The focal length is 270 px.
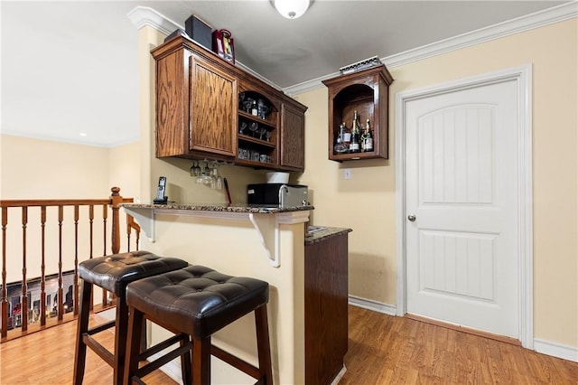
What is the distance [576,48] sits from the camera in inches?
70.0

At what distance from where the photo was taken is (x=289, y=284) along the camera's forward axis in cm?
118

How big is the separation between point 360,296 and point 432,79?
209 centimetres

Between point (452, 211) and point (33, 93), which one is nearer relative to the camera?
point (452, 211)

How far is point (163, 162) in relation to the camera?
6.22ft

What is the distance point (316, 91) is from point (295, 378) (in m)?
2.60

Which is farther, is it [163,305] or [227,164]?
[227,164]

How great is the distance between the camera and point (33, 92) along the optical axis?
3.20 m

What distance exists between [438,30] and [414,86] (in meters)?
0.44

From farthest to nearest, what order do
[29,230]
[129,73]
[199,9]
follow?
[29,230] → [129,73] → [199,9]

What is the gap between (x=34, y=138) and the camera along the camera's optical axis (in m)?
5.15

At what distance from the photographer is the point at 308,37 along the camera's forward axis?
211 centimetres

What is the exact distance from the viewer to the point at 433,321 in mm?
2252

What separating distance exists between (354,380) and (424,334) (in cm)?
84

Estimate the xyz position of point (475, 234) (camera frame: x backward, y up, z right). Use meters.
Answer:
(-2.13, -0.34, 1.50)

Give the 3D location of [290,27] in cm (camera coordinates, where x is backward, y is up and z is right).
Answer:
(-198, 123, 1)

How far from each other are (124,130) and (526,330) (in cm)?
609

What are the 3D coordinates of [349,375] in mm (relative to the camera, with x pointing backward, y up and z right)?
(-1589, -1095, 365)

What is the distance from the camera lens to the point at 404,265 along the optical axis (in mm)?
2402

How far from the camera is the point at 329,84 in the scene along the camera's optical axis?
249 cm

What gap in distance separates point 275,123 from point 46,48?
2.03 meters

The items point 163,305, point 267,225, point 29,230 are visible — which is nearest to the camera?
point 163,305

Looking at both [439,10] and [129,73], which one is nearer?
[439,10]
